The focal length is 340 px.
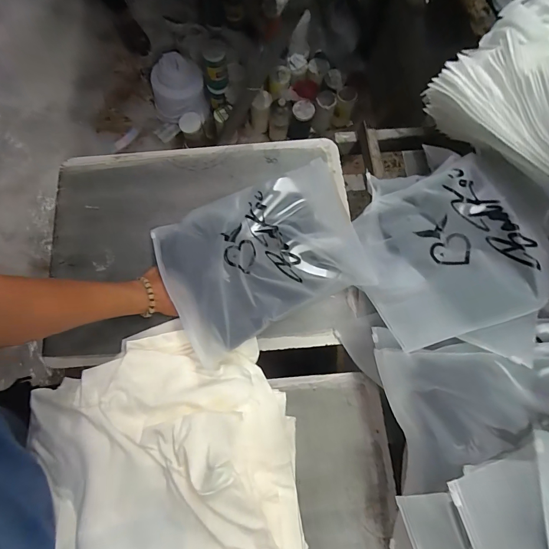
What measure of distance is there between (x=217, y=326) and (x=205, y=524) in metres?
0.26

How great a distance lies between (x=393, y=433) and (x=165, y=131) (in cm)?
155.0

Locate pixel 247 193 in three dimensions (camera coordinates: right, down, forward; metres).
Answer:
(-0.052, -0.153, 0.622)

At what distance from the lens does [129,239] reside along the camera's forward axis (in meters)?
0.60

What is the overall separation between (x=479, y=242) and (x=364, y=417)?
12.83 inches

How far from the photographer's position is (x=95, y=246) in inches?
23.53

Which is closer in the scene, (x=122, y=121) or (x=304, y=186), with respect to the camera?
(x=304, y=186)

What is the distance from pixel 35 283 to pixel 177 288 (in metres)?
0.20

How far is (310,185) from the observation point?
63.6cm

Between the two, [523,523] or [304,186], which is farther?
[304,186]

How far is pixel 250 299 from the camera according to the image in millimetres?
559

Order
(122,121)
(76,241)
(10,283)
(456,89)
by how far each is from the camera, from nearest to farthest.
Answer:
(10,283)
(456,89)
(76,241)
(122,121)

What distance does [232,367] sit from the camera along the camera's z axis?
0.54 metres

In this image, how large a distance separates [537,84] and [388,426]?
0.55 meters

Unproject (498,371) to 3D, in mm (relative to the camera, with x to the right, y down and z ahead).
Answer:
(278, 120, 440)

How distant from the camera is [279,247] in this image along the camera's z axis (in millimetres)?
603

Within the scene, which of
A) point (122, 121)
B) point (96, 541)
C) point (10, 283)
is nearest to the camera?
point (10, 283)

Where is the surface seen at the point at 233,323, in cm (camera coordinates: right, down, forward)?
(-6.7, 7.8, 54.7)

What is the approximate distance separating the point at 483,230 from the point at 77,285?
604 mm

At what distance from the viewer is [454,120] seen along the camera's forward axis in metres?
0.57

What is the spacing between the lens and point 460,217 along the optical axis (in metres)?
0.54

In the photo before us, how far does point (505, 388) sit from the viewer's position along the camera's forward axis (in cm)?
43.8

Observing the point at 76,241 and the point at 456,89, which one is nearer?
the point at 456,89
